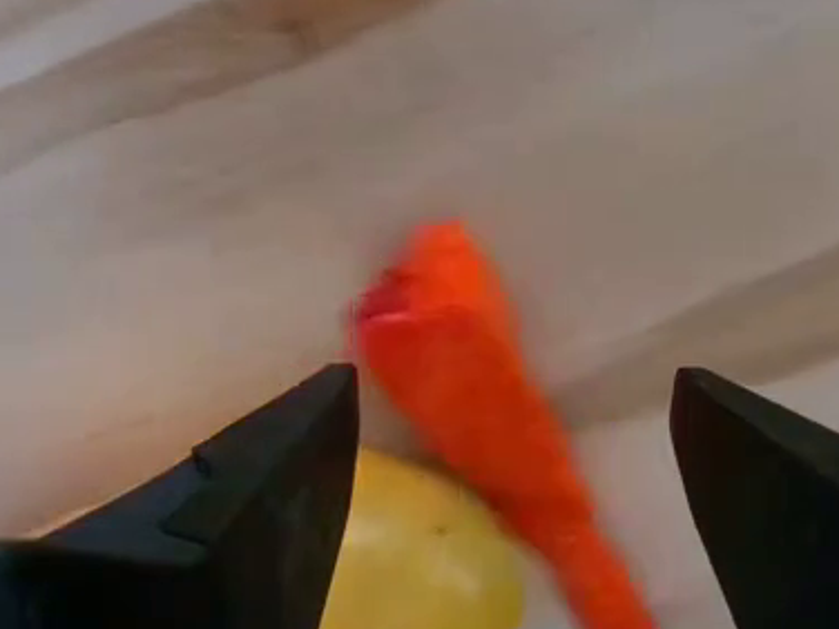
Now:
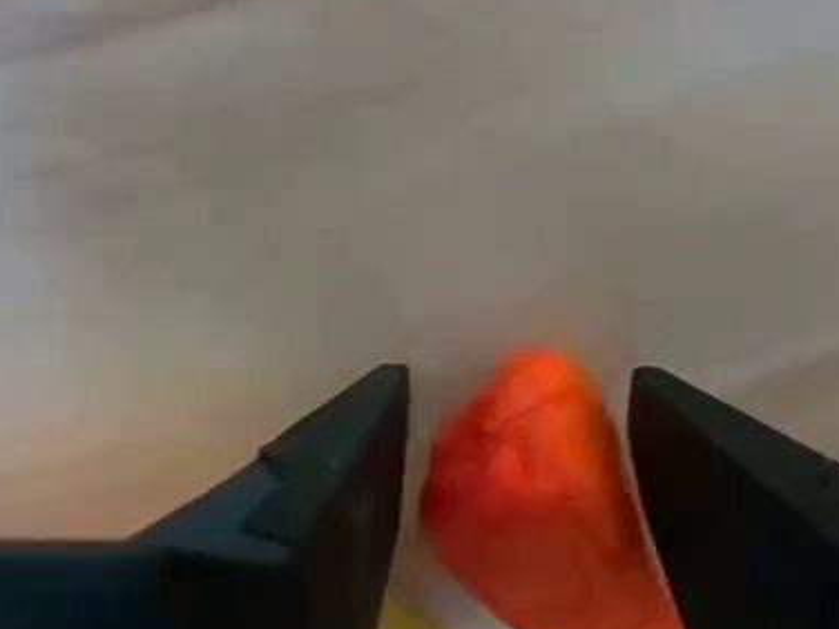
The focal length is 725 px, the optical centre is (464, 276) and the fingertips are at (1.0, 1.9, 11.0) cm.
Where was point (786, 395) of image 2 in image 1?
[689, 327]
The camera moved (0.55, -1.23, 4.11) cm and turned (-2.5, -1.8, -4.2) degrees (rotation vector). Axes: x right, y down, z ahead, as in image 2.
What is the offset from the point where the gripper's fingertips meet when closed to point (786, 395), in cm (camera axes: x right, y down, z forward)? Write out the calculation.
In image 1: (689, 327)
Lens distortion: small
Without the rotation = (689, 327) rotated by (2.5, 1.8, 4.2) degrees = (710, 313)
Disparity in y = 313 - 395 = -82 px
Pixels from centre = 313 - 276 = 37 px
Depth = (focal length * move down - pixels from centre * move ahead) / disparity = (725 * (-1.23) - 37 * 4.11) / (-82) = (-891.75 - 152.07) / (-82) = -1043.82 / (-82) = 12.7 cm
Right of the camera = (x - centre x) * depth / focal length = (786 - 464) * 12.7 / 725 = 5.6 cm
Down from the camera = (y - centre y) * depth / focal length = (395 - 276) * 12.7 / 725 = 2.1 cm
From the fingertips = (right, down, depth) - fingertips = (5.6, 2.1, 12.7) - (1.0, 1.9, 11.0) = (4.6, 0.2, 1.7) cm
If I closed now, would that point be between the fingertips? no
